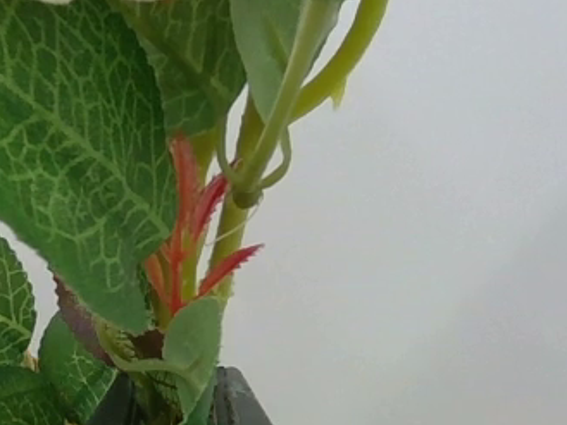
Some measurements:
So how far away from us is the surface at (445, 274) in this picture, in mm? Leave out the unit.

523

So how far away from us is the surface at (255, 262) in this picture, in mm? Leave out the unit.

474

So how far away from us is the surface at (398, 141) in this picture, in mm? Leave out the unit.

484

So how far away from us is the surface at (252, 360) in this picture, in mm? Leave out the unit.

493

